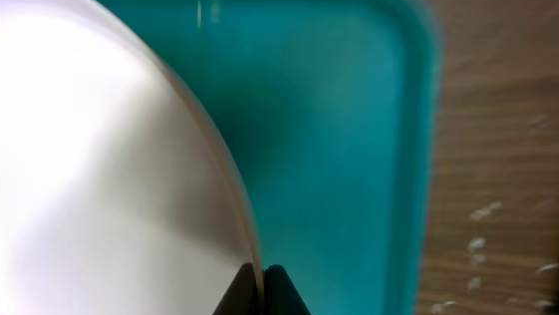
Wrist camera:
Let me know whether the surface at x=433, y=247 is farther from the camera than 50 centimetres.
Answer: No.
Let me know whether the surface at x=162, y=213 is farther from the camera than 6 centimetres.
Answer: Yes.
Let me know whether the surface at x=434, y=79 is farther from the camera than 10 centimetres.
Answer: Yes.
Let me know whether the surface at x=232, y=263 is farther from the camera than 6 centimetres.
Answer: Yes.
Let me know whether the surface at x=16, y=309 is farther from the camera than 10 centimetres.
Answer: Yes.
